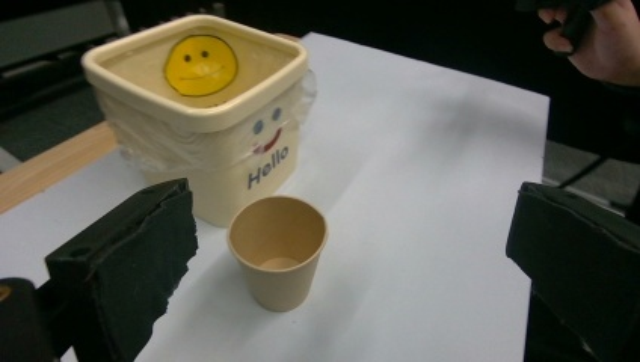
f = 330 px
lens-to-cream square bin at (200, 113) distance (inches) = 9.5
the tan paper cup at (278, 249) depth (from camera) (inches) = 12.3
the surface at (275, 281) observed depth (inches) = 9.2
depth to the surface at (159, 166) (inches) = 12.0
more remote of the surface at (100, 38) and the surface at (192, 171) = surface at (100, 38)
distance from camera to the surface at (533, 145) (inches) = 19.0
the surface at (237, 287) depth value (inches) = 11.8
